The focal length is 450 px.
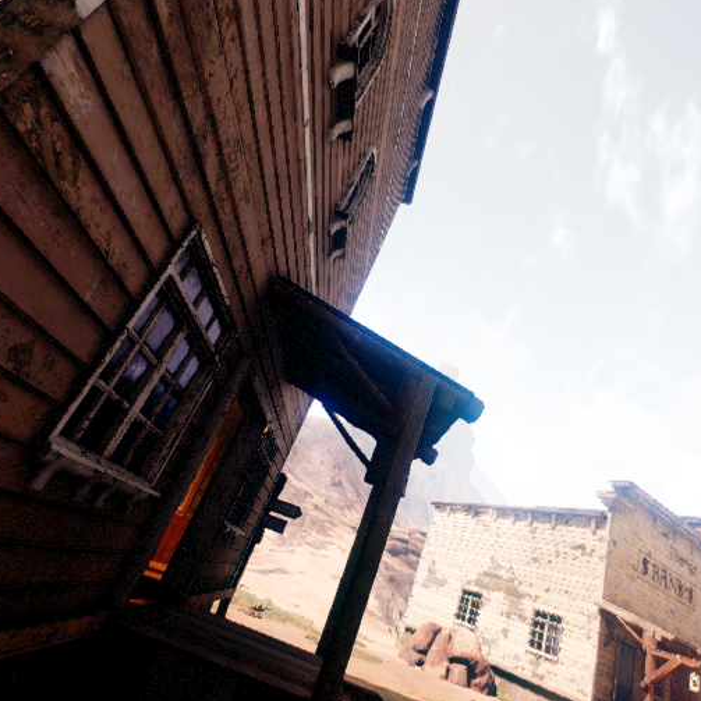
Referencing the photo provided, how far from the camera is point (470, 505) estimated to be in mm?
22115

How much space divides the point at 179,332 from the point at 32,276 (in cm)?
134

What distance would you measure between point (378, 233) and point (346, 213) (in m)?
4.45

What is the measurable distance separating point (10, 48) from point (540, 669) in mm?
20428

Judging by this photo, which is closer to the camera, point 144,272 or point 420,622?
point 144,272

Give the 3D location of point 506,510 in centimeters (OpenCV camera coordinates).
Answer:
(745, 764, 2038)

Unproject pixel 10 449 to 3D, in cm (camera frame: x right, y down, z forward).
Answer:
(-149, 44, 206)

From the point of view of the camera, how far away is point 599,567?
51.1 ft

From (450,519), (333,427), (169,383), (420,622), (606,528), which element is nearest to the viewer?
(169,383)

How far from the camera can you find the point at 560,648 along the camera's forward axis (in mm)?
15195

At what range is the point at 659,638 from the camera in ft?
42.4

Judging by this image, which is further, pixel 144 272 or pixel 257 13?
pixel 257 13

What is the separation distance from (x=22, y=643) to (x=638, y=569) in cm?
2062

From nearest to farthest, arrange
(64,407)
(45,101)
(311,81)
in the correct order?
(45,101), (64,407), (311,81)

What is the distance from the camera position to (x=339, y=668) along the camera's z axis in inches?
120

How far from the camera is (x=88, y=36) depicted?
1.75 metres

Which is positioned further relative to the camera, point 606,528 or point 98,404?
point 606,528

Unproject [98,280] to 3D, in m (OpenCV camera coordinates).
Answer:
(-1.19, -0.32, 2.23)

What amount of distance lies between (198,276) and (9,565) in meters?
1.98

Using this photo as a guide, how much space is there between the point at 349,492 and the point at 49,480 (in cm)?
5825

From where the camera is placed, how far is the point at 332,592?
2667cm

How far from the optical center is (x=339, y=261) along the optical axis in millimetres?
7224

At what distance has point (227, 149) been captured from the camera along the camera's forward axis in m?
2.91
